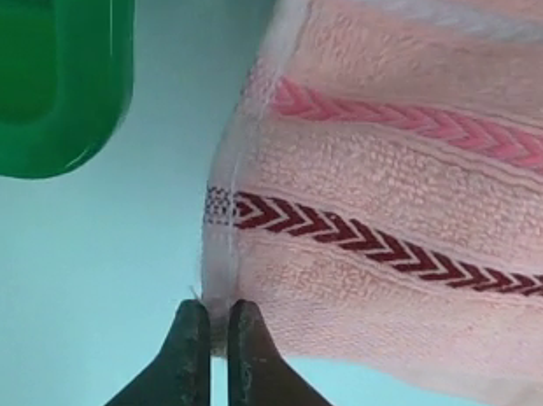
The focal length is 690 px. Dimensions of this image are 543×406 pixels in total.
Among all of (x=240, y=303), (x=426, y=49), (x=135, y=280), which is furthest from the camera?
(x=135, y=280)

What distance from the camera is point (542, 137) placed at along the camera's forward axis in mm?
166

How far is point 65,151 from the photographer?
122 millimetres

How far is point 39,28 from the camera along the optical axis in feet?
0.531

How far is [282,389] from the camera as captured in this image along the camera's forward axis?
0.093m

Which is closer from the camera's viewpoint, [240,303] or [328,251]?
[240,303]

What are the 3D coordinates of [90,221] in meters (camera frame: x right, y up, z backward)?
(-0.053, -0.005, -0.198)

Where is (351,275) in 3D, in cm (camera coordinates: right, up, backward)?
(2.0, -1.9, -17.8)

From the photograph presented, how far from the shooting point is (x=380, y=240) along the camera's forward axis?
176mm

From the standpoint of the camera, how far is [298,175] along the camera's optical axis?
169 millimetres

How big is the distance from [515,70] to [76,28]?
0.103m

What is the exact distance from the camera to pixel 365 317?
186mm

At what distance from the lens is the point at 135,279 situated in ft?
0.677

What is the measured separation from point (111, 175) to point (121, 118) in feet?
0.228

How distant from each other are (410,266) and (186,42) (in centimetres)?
8.1

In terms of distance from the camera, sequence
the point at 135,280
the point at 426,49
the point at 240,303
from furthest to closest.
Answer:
the point at 135,280, the point at 426,49, the point at 240,303

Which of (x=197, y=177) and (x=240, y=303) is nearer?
(x=240, y=303)

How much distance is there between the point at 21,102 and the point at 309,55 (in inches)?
2.66

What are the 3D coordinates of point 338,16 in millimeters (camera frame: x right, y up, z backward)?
(15, 43, -160)

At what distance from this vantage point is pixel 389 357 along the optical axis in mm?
197

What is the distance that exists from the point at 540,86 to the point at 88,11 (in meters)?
0.106

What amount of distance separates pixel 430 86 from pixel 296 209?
0.043 m
